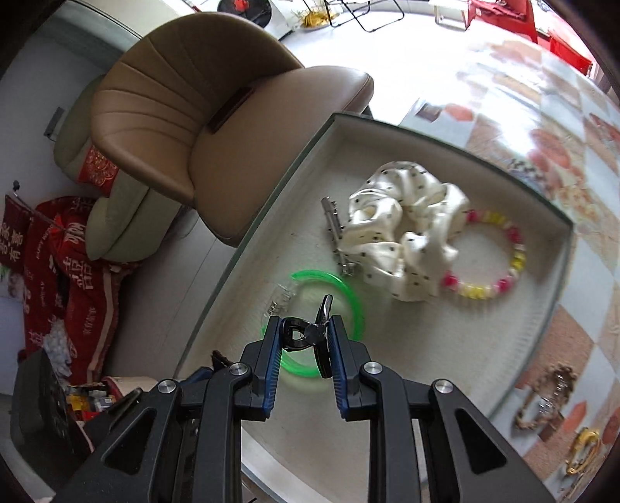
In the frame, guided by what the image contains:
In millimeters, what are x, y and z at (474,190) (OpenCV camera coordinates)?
(123, -53, 133)

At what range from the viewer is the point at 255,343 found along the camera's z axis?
3.82 inches

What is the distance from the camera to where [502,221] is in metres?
0.12

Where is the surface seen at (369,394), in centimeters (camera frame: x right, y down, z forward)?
(2.2, 4.3, 6.8)

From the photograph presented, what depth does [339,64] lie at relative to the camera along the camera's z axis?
1019 mm

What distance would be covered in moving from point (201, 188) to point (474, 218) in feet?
1.75

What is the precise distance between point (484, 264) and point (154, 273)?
155.5cm

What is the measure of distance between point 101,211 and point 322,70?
1195 millimetres

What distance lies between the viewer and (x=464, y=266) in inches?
5.32

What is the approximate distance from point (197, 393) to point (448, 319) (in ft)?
0.49

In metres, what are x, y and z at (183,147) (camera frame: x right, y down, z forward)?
(-0.353, -0.341, 0.573)

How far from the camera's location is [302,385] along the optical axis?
16.7 centimetres

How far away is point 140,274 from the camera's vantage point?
4.471ft

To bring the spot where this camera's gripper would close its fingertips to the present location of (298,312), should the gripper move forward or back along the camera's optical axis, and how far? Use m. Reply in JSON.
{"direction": "forward", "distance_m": 0.053}

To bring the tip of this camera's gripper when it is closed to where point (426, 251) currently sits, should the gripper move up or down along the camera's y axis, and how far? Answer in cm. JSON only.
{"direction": "up", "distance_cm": 4.2}

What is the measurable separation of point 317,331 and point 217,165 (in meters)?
0.49

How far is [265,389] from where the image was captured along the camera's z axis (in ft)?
0.23

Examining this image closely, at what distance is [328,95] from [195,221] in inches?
40.10

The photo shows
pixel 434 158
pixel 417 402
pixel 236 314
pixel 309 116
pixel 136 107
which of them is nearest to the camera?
pixel 417 402

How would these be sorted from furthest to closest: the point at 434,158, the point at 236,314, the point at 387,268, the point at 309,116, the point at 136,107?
the point at 136,107
the point at 309,116
the point at 236,314
the point at 434,158
the point at 387,268

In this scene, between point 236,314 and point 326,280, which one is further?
point 236,314

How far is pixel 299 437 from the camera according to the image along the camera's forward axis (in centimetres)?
15.8

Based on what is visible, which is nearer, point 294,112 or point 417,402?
point 417,402

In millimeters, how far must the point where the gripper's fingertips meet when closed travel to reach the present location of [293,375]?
67

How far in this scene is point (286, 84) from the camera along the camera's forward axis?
0.46 metres

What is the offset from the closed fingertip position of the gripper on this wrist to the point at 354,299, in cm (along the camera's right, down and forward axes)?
(3.2, -1.3, 2.5)
